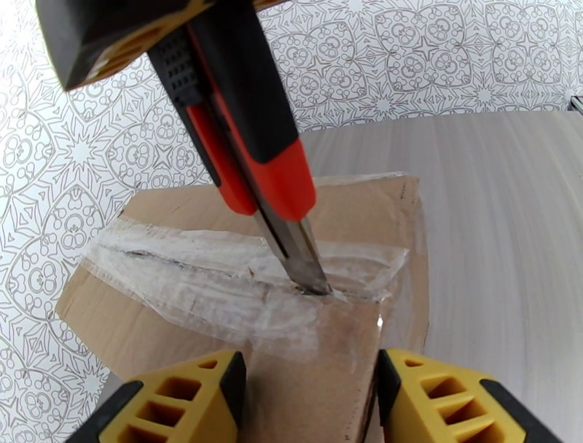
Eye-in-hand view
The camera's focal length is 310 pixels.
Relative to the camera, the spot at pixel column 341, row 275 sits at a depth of 113 mm.
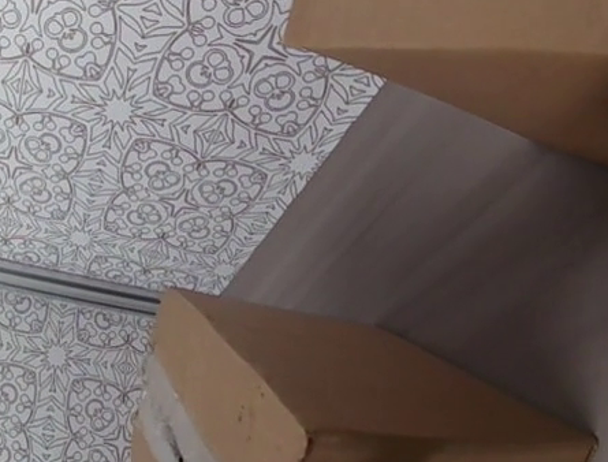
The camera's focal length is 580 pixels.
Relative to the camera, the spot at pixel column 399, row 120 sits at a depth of 469 mm.
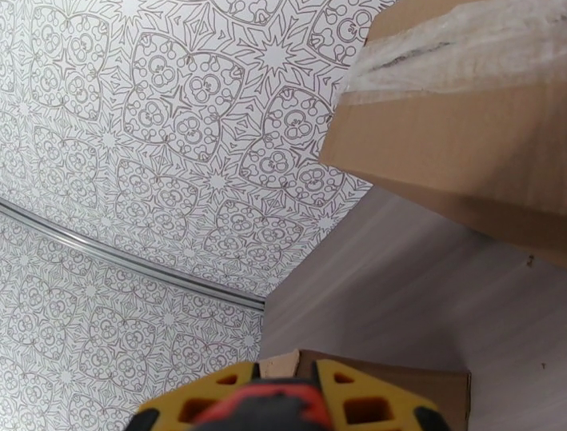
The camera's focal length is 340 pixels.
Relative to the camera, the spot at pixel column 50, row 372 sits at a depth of 525 mm.
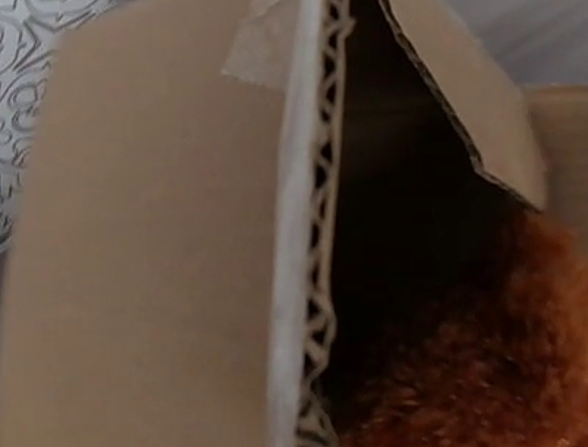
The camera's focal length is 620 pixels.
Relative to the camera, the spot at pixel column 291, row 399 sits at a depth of 71 mm.
